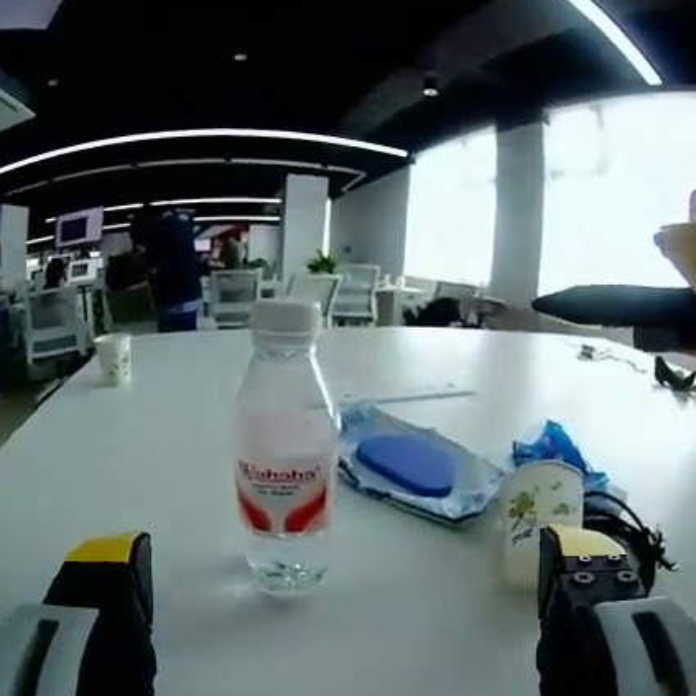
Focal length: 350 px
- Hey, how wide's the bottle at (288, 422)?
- About 47 mm
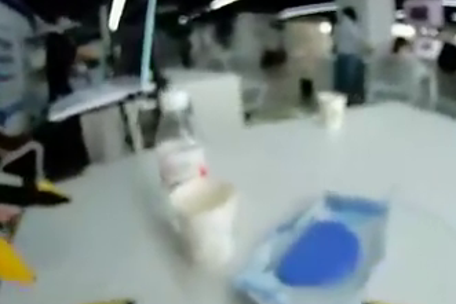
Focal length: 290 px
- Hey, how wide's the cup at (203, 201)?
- About 55 mm
